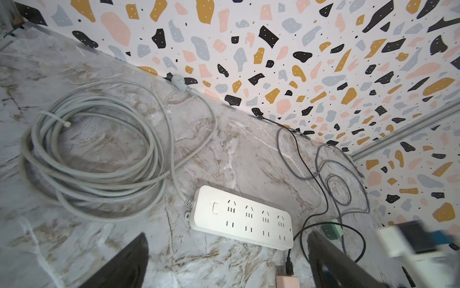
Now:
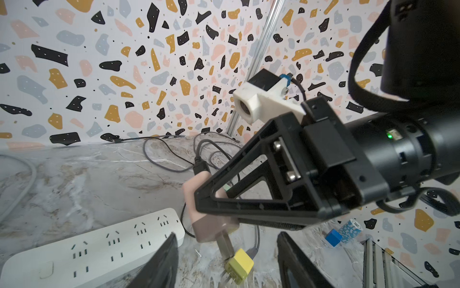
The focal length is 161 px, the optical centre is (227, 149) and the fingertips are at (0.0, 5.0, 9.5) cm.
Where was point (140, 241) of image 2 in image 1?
[263, 227]
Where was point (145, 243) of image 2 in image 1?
[266, 232]
